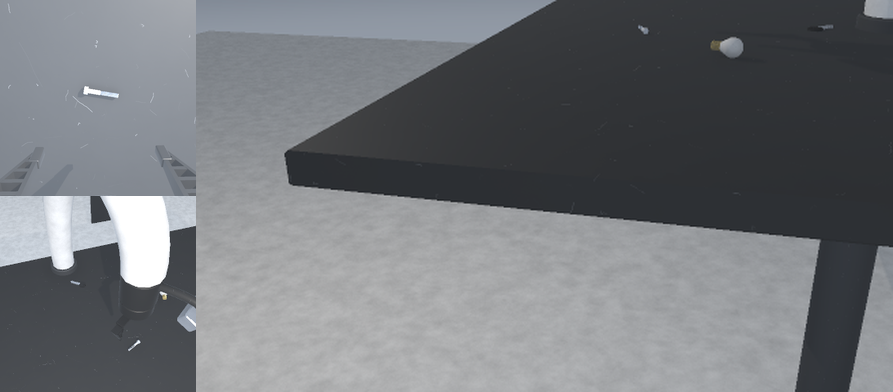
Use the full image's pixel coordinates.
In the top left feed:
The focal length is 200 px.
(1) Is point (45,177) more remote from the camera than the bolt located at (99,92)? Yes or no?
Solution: yes
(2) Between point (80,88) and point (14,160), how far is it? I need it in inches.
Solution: About 5.1 inches, straight-line.
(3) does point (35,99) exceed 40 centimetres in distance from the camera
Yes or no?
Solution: no
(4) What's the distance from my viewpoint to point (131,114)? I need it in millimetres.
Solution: Roughly 232 millimetres from the viewpoint.
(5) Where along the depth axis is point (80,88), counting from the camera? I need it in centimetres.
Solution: Maybe 22.1 centimetres.
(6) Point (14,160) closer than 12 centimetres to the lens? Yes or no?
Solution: no
